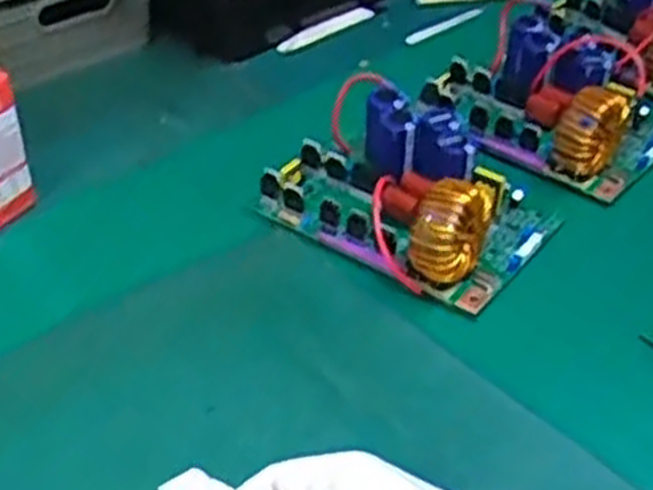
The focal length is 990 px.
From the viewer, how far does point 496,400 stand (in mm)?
592

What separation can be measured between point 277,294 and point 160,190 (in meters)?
0.15

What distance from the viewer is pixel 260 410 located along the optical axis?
0.58 m

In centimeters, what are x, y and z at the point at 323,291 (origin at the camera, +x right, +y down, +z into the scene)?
(-0.2, 3.1, 66.2)

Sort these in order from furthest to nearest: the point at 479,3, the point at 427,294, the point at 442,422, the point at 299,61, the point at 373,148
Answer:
1. the point at 479,3
2. the point at 299,61
3. the point at 373,148
4. the point at 427,294
5. the point at 442,422

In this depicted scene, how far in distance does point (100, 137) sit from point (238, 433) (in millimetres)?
324

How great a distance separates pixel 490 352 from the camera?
62.3 centimetres

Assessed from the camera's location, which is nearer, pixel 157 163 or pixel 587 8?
pixel 157 163

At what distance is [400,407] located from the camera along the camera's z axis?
587 mm

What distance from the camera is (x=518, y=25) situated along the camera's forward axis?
871mm

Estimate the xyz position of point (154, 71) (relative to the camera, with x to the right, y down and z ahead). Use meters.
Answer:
(-0.149, -0.150, 0.875)

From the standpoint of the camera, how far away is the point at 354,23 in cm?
94.9

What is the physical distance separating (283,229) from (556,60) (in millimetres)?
282

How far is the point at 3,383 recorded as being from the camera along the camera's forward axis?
0.58m

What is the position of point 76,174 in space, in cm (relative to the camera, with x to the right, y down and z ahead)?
(-18.9, -5.3, 76.0)

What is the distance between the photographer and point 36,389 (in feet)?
1.91

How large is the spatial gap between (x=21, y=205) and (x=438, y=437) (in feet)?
1.13

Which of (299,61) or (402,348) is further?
(299,61)

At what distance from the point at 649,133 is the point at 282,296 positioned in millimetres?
345

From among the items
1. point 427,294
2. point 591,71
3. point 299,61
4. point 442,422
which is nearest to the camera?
point 442,422

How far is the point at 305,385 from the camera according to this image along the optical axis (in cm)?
60.1

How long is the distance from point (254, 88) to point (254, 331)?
0.31 m

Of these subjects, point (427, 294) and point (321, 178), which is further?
point (321, 178)
